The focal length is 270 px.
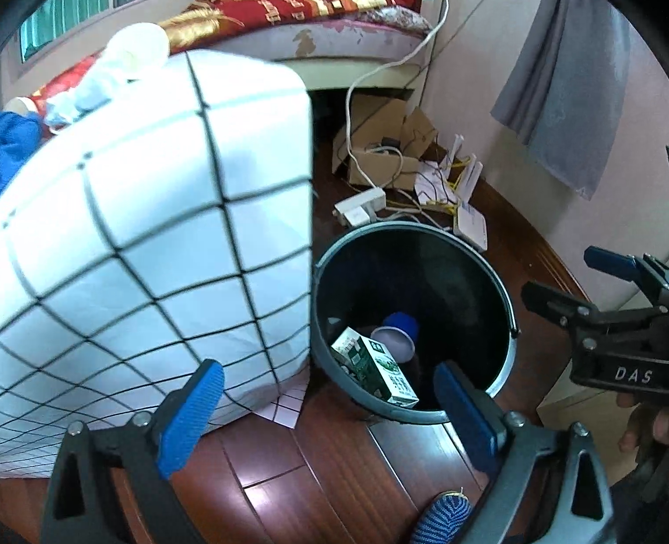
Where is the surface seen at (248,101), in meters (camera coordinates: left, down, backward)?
(0.029, -0.059, -0.076)

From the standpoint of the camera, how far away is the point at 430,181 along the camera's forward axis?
74.4cm

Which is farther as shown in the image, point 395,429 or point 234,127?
point 395,429

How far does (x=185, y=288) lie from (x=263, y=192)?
0.186 feet

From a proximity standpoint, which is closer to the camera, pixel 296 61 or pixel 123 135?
pixel 123 135

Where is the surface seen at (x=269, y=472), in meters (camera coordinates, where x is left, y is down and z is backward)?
(0.104, 0.322, -0.335)

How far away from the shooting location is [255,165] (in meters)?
0.088

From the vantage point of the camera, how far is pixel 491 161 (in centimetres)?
69.1

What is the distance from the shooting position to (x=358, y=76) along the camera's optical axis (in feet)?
2.083

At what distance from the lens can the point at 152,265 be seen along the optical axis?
3.56 inches

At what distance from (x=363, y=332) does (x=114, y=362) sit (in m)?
0.404

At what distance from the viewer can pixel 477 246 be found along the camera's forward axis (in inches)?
24.89

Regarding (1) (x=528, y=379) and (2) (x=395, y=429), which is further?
(1) (x=528, y=379)

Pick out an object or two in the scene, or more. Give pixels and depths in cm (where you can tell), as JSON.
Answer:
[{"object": "green-and-white drink carton", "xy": [373, 370], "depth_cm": 34.1}, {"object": "blue paper cup", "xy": [398, 339], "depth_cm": 42.2}, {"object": "round black plastic trash bin", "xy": [504, 304], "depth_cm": 27.0}, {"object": "crumpled clear plastic bottle", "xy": [114, 67]}, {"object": "red-brown wooden floor", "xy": [316, 479], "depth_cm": 33.7}]

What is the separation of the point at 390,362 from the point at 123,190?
0.377 meters

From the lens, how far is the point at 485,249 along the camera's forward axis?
63.7cm

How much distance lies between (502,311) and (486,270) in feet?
0.182

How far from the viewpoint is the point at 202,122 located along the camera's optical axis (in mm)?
71
